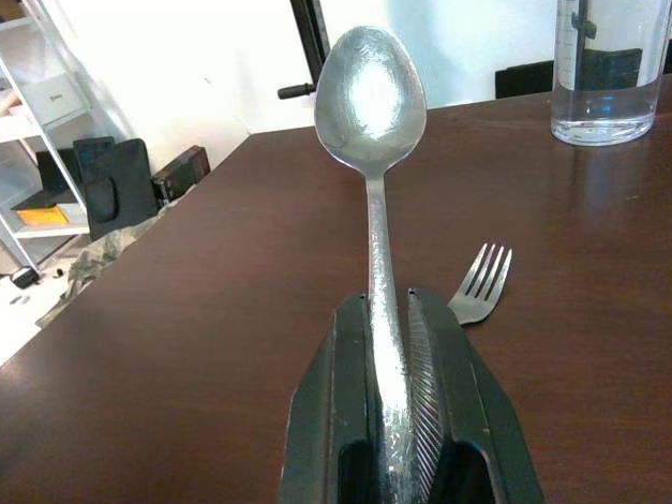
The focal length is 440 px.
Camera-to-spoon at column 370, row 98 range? I'd say 15.0 cm.
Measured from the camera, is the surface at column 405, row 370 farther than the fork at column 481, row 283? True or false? False.
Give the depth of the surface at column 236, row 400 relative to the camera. 21.7 cm or so.
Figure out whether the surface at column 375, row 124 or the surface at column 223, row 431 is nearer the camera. Closer: the surface at column 375, row 124
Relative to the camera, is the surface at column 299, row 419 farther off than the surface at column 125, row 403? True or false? False.
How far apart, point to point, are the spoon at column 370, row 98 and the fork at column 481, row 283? They're about 13.1 cm apart.
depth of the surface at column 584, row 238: Around 24.9 cm.
